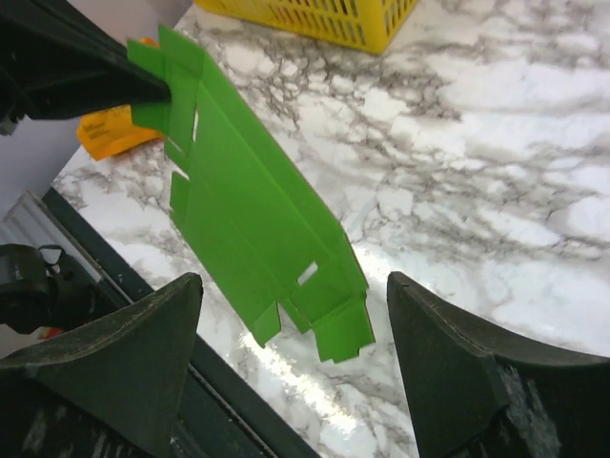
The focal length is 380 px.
Question: Does the green scrap fall outside a 190 mm radius around the gripper's fingertips? Return a boolean.
Answer: false

Question: right or left: where does the green scrap have to go to get to the yellow basket near column 360, row 24?
Answer: right

Question: So to get the green scrap to the yellow basket near column 360, row 24, are we moving it closer to the camera or farther from the camera?
Answer: farther

Question: Given the green scrap, is the yellow basket near column 360, row 24 down or up from it in the picture?
Answer: up

